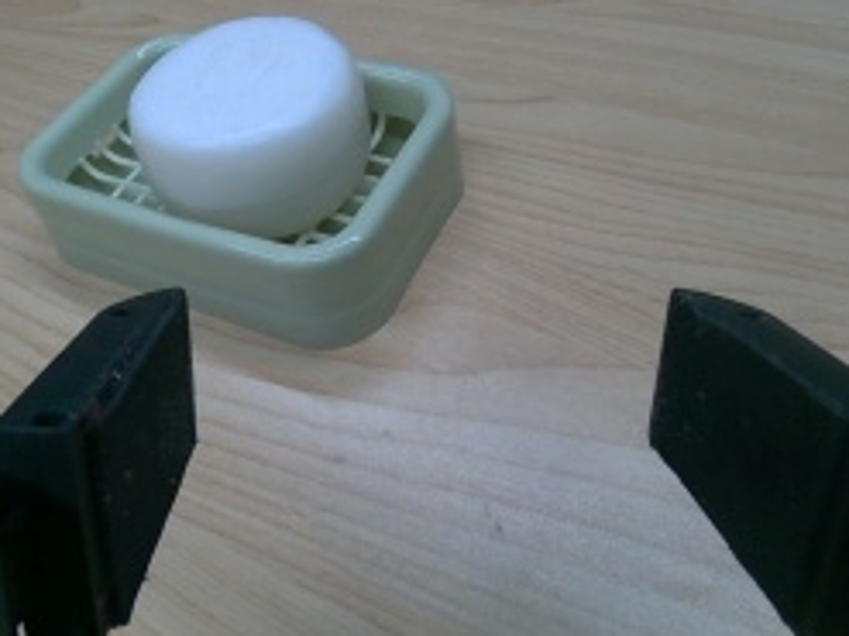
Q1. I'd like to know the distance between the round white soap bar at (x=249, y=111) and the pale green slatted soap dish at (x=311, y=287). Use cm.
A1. Around 4.9 cm.

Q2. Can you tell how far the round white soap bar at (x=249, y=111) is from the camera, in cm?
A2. It's 19.4 cm away.

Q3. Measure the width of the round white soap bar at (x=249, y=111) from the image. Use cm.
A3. Roughly 6.3 cm.

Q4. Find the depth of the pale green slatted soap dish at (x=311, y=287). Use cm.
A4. 18.9 cm or so.

